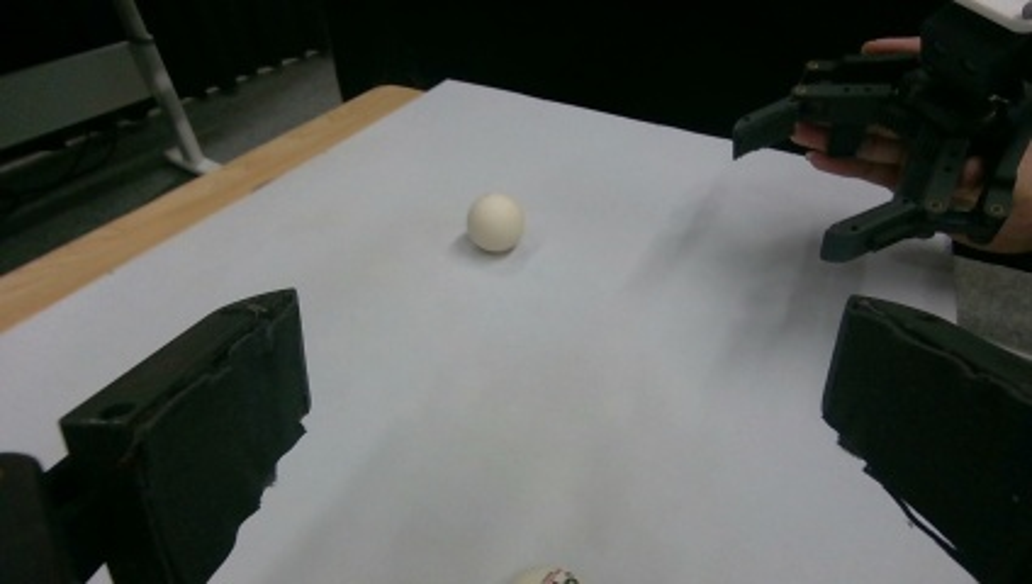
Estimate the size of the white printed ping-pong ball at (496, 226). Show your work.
Physical span ≈ 3.9 cm
Edge pixels: (496, 193), (496, 251)
Span in pixels = 251 - 193 = 58 px
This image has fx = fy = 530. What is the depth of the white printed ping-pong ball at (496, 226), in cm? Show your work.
Distance = focal length * physical span / span in pixels = 530 * 3.9 / 58 = 35.6 cm
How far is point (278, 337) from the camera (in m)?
0.082
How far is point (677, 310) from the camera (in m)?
0.332
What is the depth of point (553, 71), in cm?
93.1
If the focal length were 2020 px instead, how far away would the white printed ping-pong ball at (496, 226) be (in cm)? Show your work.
Distance = focal length * physical span / span in pixels = 2020 * 3.9 / 58 = 135.8 cm
